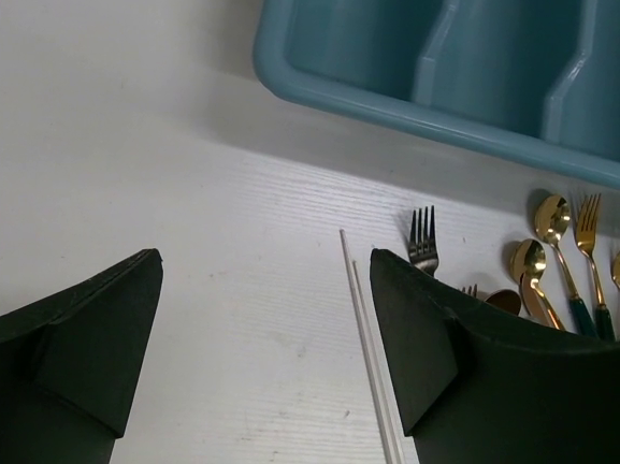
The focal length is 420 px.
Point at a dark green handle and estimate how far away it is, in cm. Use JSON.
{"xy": [580, 314], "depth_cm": 39.6}
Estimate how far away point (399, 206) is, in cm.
37.0
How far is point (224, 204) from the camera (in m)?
0.337
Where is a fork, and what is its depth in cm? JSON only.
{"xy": [422, 254], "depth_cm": 36.9}
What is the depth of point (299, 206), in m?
0.351
